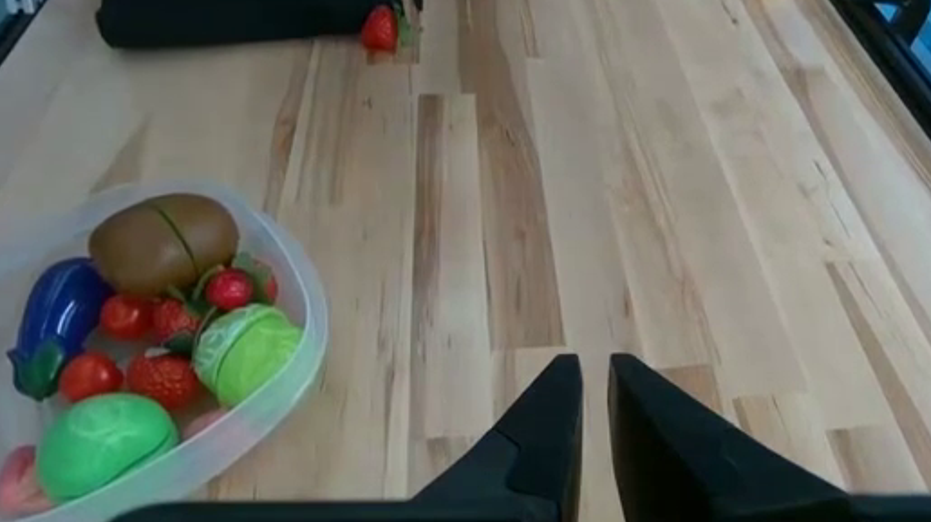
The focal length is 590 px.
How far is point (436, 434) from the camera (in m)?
0.301
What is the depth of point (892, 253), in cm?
39.6
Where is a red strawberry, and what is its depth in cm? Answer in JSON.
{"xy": [159, 374], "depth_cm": 27.4}
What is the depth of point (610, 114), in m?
0.463
